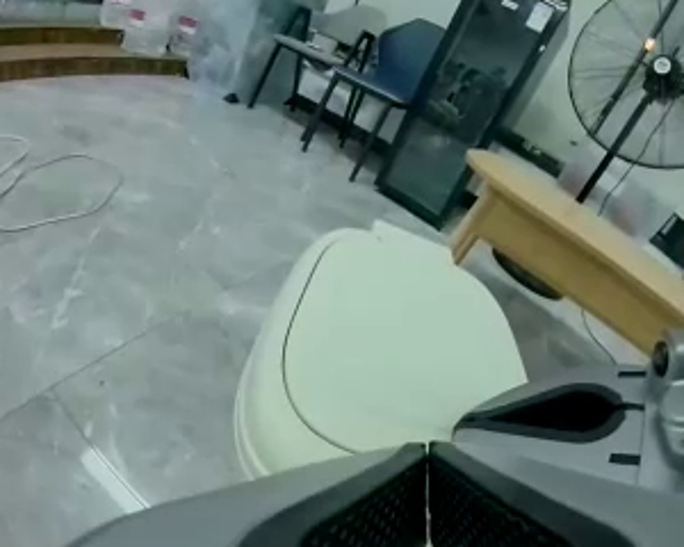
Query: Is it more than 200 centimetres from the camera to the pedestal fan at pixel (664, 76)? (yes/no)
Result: no
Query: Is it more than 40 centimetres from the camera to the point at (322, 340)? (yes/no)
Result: no
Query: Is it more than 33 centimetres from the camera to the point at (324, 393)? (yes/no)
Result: no
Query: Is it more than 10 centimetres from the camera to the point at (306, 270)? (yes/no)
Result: yes
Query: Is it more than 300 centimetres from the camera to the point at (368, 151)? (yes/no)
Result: no
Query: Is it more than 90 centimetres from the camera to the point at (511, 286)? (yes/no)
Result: yes
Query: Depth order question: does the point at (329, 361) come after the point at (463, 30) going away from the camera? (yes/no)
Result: no
